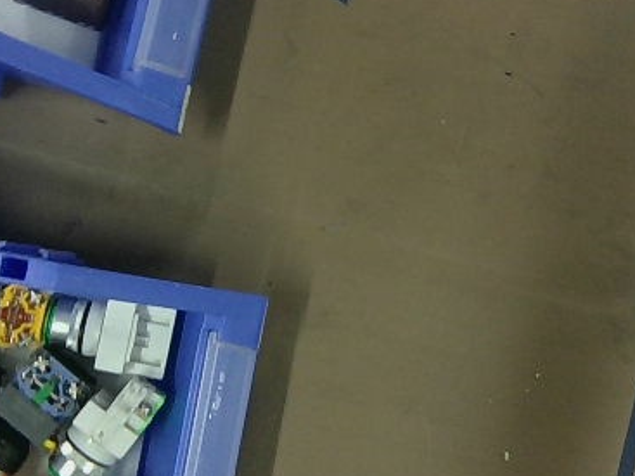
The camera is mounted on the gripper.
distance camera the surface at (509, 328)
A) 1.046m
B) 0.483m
B
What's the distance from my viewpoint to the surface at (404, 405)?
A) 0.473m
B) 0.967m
A
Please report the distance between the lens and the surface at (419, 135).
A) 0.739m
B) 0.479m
B
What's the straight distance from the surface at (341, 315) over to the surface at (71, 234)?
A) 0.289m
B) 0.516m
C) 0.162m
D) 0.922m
C
